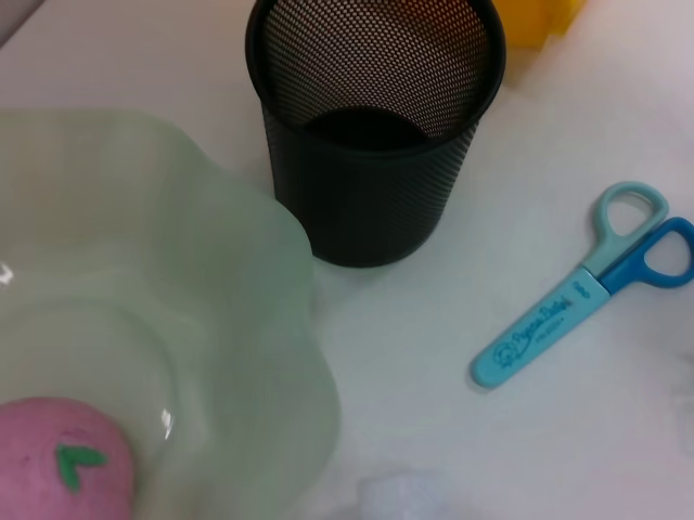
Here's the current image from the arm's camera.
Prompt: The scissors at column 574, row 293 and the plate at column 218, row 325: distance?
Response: My estimate is 152 mm.

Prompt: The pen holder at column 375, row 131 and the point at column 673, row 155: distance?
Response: My estimate is 143 mm.

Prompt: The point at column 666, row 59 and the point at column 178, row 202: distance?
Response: My estimate is 253 mm.

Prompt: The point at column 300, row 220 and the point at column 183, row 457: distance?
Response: My estimate is 105 mm.

